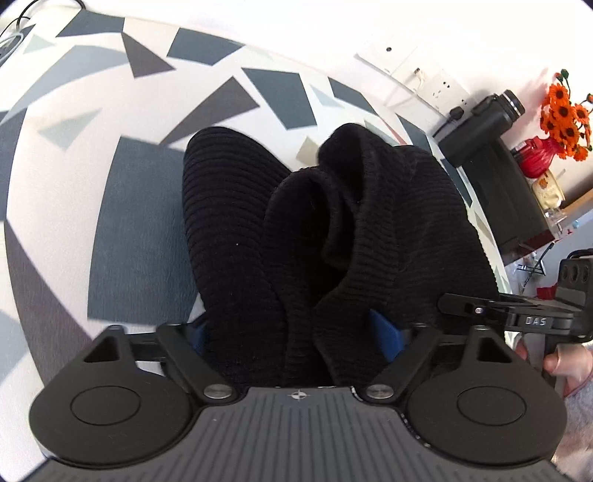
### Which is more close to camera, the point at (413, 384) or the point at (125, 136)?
It looks like the point at (413, 384) is nearer.

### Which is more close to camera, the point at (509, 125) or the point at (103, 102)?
It looks like the point at (103, 102) is nearer.

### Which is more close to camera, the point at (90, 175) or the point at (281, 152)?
It looks like the point at (90, 175) is nearer.

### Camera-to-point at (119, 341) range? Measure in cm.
Approximately 7.5 cm.

